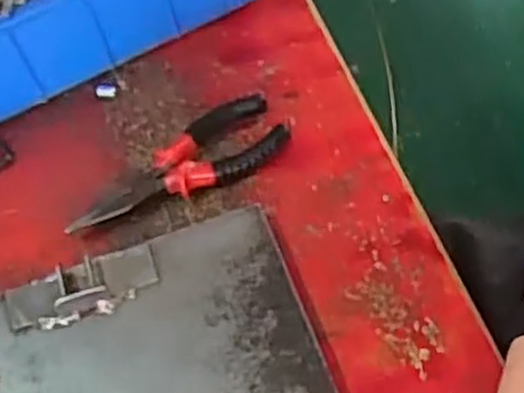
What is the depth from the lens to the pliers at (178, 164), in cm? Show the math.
Opposite edges: (73, 233), (261, 94)
Actual size parallel to the image plane ≈ 15.8 cm
Apparent size = sqrt((261 - 73)^2 + (233 - 94)^2) = 234 px
Focal length ≈ 790 px
Depth = focal length * actual size / apparent size = 790 * 15.8 / 234 = 53.3 cm
